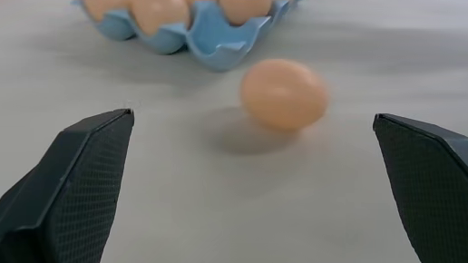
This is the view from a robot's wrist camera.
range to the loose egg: 0.19 m
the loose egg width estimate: 0.05 m
